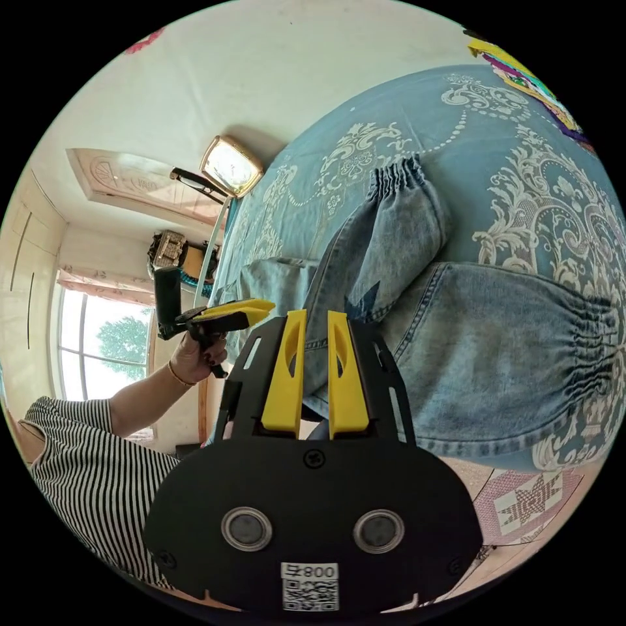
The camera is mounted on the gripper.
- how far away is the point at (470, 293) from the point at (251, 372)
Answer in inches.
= 8.5
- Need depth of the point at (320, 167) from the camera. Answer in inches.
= 17.1
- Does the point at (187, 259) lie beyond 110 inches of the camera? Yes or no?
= no
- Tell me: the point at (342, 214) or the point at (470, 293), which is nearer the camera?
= point at (470, 293)
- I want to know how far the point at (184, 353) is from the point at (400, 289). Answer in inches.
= 12.7
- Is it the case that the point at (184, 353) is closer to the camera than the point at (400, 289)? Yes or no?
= no
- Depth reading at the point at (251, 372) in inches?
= 3.0
